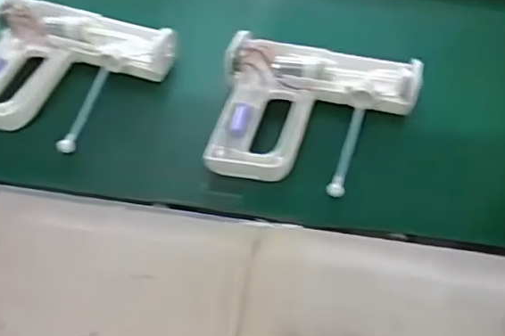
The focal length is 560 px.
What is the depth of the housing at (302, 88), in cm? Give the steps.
Edges: (224, 58), (418, 96)
Real span ~ 22.0 cm
Span in pixels = sqrt((418 - 224)**2 + (96 - 58)**2) = 198 px
Depth = focal length * real span / span in pixels = 560 * 22.0 / 198 = 62.2 cm
